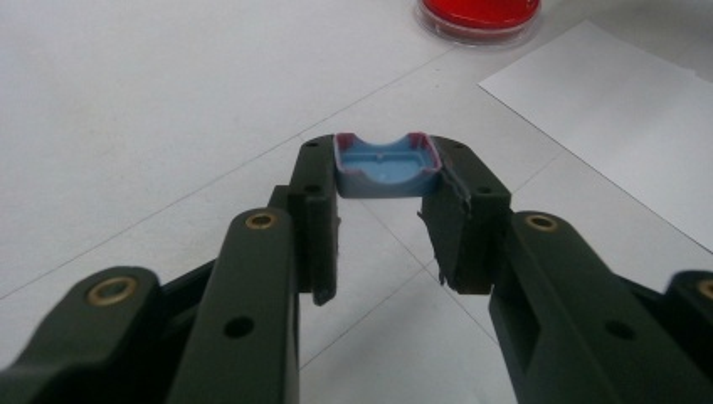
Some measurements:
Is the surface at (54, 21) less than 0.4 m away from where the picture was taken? yes
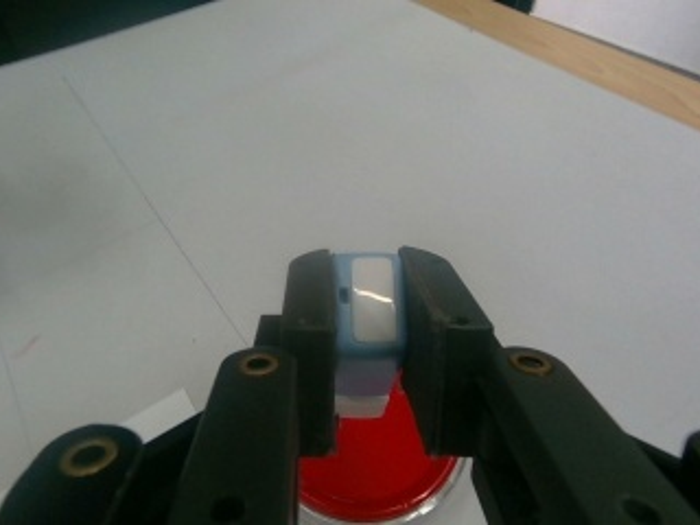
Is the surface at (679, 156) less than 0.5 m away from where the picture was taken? yes
